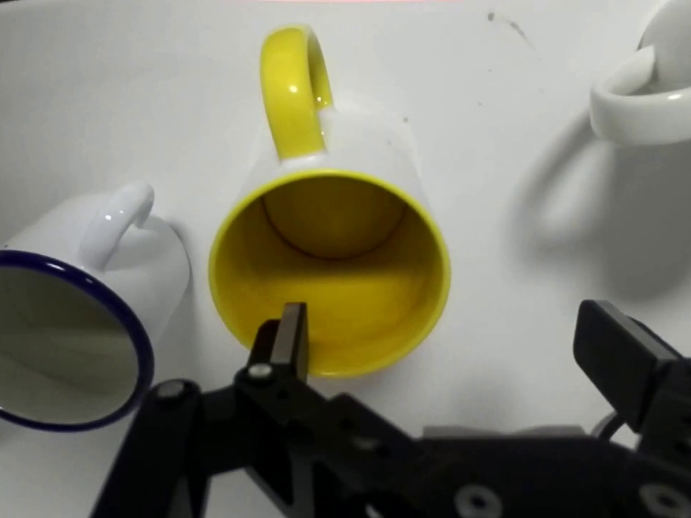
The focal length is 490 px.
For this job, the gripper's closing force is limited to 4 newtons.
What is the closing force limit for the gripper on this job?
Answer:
The closing force is limited to 4 newtons.
From where this photo was taken, how far away is the white mug at column 52, row 317 in meters?
Answer:
0.257
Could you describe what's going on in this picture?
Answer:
Three mugs are lying or standing on a white surface, with gripper fingers reaching in from the bottom. The middle mug is yellow inside with a yellow handle, the left one has a dark blue rim, and a white one is partly cut off at the upper right.
Kindly provide the distance between the spot at pixel column 466, row 299 and the spot at pixel column 66, row 314. (Unit: meters)
Answer:
0.221
Give me the range from the camera to the yellow cup at column 330, row 242. (Unit: meters)
Answer:
0.259
What is the distance between the camera and the spot at pixel column 466, row 299 in meters?
Answer:
0.285
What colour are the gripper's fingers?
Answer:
Black
